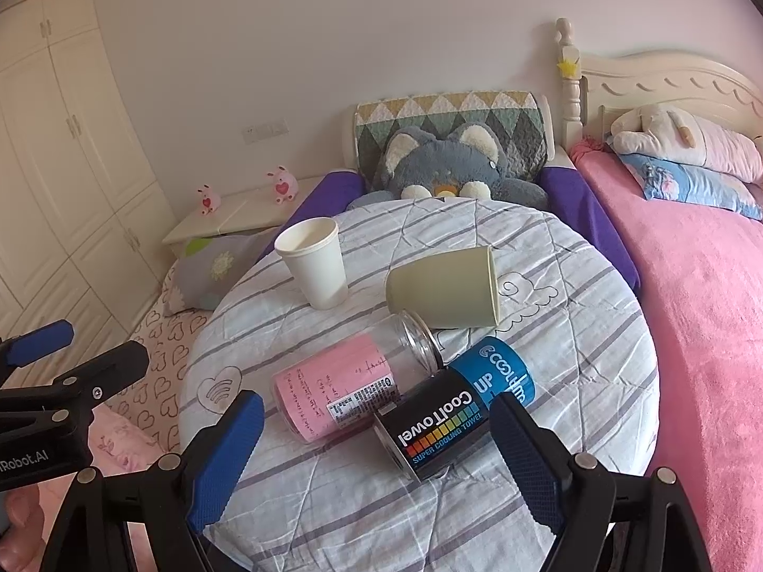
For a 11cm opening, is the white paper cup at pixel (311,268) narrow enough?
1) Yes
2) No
1
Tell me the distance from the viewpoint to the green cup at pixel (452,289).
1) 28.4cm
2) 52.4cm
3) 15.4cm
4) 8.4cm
1
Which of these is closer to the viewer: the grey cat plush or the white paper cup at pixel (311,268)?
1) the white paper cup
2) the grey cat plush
1
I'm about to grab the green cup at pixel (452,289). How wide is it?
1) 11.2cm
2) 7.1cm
2
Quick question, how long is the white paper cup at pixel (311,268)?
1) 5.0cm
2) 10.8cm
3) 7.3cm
2
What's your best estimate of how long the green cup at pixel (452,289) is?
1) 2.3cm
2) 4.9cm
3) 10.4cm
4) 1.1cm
3
